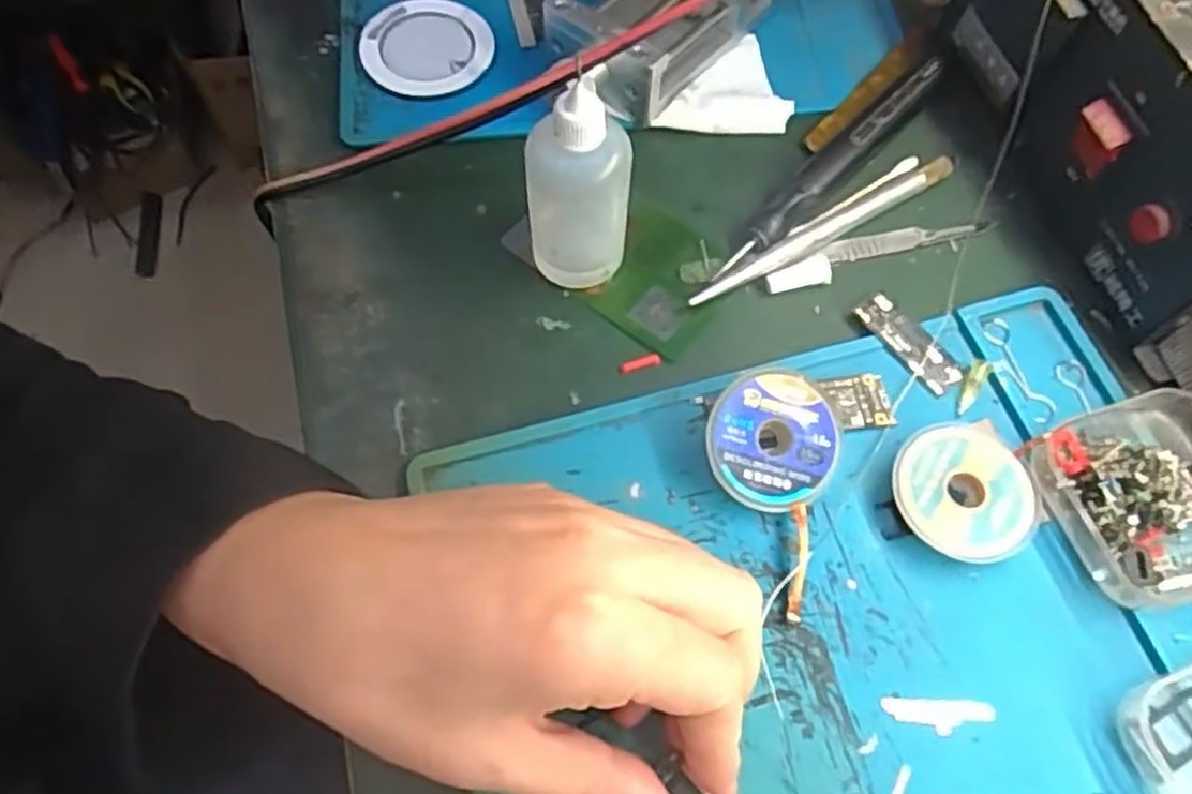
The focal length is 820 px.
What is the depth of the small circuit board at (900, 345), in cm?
29.8
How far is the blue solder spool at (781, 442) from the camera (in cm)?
27.3
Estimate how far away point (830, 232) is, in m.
0.316
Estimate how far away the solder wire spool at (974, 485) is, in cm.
26.8
